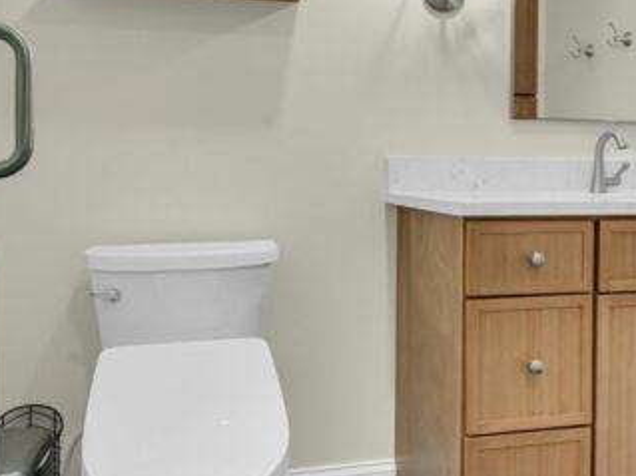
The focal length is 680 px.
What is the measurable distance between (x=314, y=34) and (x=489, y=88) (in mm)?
548

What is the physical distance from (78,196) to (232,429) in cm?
79

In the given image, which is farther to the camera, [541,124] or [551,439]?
[541,124]

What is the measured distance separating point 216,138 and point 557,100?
1026mm

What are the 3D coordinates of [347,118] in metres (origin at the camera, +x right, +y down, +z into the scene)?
(0.09, -0.34, 1.90)

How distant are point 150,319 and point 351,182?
0.66 metres

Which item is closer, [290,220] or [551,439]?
[551,439]

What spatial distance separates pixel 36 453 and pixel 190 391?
14.3 inches

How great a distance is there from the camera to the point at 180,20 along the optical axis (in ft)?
5.87

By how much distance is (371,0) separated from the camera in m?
1.88

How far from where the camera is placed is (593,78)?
2.02 m

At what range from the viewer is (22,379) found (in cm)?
182

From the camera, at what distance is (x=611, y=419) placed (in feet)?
5.02

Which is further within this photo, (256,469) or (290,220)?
(290,220)

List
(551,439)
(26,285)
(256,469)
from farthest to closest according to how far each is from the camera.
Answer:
1. (26,285)
2. (551,439)
3. (256,469)

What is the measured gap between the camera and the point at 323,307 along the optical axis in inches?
76.7

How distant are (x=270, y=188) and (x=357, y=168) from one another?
10.0 inches

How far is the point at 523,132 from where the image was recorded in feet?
6.58

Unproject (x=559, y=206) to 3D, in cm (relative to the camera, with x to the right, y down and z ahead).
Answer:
(53, -7, 146)

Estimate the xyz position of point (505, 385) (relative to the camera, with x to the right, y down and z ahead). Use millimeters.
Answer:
(411, 314, 1495)

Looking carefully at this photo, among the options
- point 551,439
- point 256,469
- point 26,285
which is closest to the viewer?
point 256,469

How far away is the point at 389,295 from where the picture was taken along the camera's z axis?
1.98 metres

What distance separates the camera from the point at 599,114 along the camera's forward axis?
2033mm
